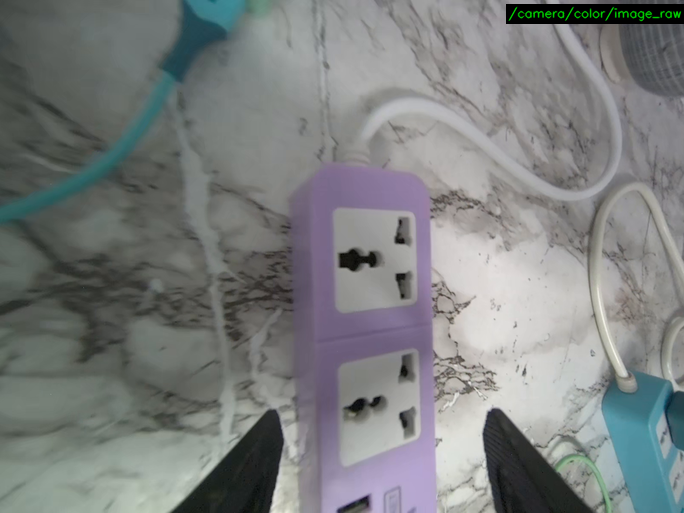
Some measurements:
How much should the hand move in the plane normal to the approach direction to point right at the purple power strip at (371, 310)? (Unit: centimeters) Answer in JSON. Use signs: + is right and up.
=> {"right_cm": -0.2, "up_cm": 3.2}
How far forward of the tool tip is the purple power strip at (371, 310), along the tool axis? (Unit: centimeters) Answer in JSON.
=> {"estimate_cm": 1.5}
